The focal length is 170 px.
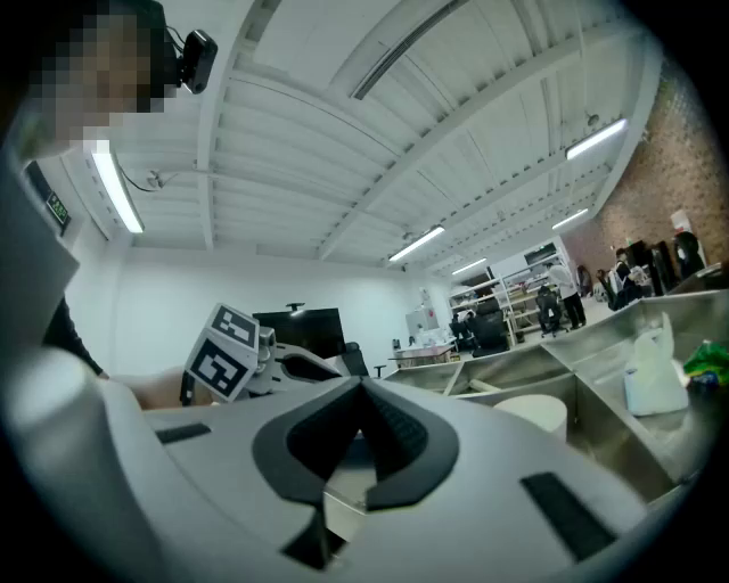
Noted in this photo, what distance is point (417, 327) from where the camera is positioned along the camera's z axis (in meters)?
3.472

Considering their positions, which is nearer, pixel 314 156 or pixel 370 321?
pixel 314 156

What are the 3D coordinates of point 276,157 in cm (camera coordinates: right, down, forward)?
(-89.3, -133.1, 136.2)

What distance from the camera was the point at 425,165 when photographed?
1.818 meters

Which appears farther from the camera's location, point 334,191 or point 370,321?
point 370,321

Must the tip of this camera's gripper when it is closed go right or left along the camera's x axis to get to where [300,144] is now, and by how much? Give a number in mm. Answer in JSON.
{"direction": "left", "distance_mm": 617}

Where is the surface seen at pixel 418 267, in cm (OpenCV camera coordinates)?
(156.6, -67.6, 489.3)

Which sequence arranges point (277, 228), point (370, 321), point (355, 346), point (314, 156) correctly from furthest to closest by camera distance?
point (370, 321) → point (355, 346) → point (277, 228) → point (314, 156)

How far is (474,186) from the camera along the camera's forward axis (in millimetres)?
2253

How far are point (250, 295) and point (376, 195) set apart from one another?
231.5cm

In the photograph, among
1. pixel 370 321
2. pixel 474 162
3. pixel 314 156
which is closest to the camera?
pixel 314 156

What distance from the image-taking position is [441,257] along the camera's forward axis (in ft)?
14.409

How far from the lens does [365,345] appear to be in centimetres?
314.8

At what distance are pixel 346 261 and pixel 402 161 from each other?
7.469 ft

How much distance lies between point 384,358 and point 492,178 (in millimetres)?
3749

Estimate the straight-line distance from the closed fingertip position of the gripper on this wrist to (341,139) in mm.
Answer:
1974

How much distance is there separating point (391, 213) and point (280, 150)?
184.6cm

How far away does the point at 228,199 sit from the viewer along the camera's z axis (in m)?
1.636

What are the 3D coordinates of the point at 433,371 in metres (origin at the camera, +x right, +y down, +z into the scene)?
(0.207, 0.248, 0.473)

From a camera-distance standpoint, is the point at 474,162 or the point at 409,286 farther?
the point at 409,286

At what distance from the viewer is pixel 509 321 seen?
157.03 inches

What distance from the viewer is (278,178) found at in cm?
159.6

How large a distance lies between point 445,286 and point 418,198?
3.590m

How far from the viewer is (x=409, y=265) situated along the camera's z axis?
4720 mm

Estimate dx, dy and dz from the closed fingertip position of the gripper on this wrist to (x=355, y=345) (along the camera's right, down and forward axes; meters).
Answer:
(-0.147, 0.877, 2.688)

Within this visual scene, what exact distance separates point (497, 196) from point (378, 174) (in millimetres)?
2202

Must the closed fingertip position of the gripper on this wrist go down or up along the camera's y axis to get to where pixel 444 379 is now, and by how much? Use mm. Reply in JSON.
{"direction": "down", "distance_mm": 208}
